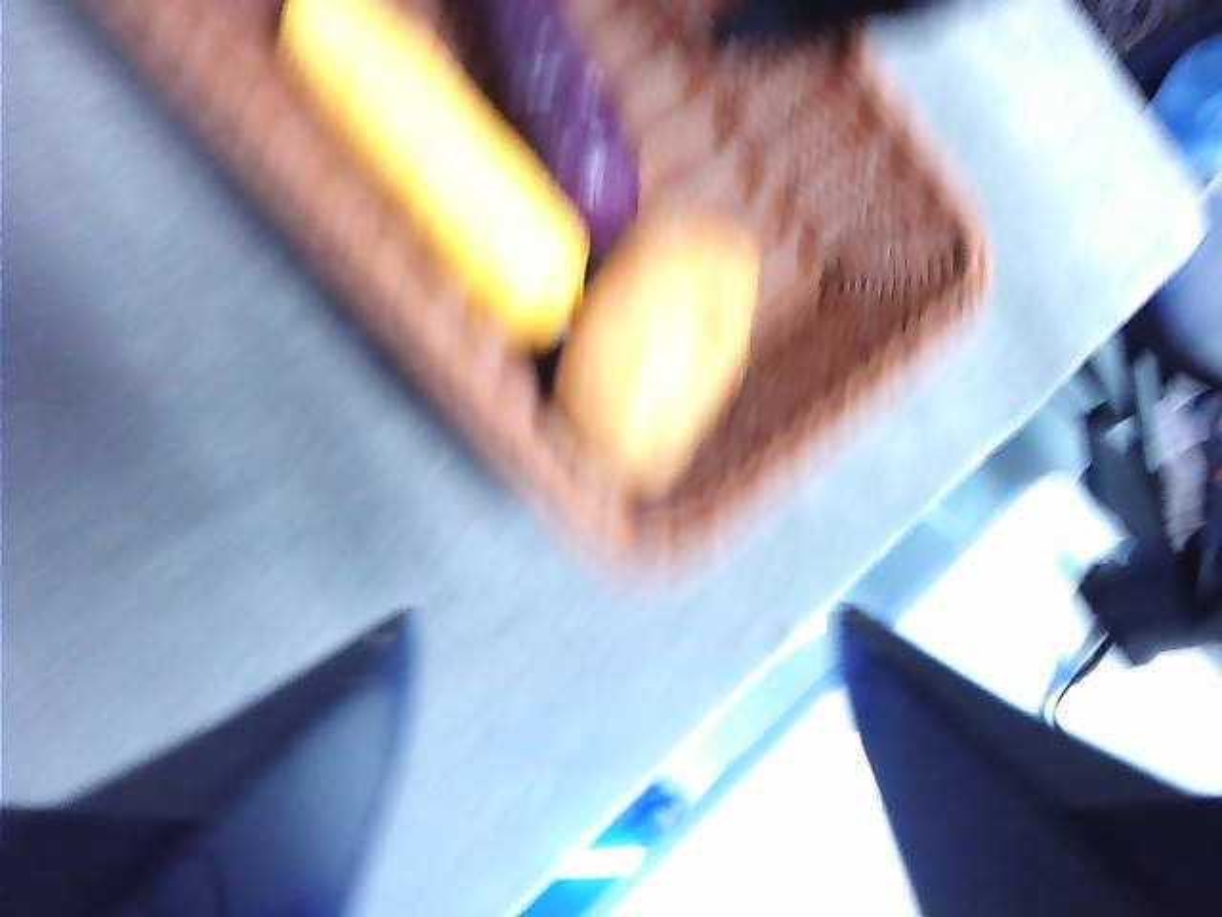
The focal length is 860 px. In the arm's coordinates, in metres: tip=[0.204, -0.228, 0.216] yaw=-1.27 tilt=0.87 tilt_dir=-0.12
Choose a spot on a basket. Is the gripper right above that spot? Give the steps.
Basket: pixel (841, 289)
Going straight down, the gripper lands at: (367, 752)
Error right in the picture: about 0.175 m
Error up in the picture: about 0.199 m
Picture right, in the arm's axes = (cos(yaw), sin(yaw)) = (cos(-1.27), sin(-1.27)) = (0.296, -0.955)
Picture up, in the arm's axes = (-sin(yaw), cos(yaw)) = (0.955, 0.296)
Move = error right * picture right + error up * picture up = 0.175 * (0.296, -0.955) + 0.199 * (0.955, 0.296) = (0.242, -0.108) m
Goal = tip + move = (0.204, -0.228) + (0.242, -0.108) = (0.446, -0.336) m
Length of the move = sqrt(0.242^2 + (-0.108)^2) = 0.265 m
Lined up (within 0.02 m)? 0.265 >= 0.02, so no
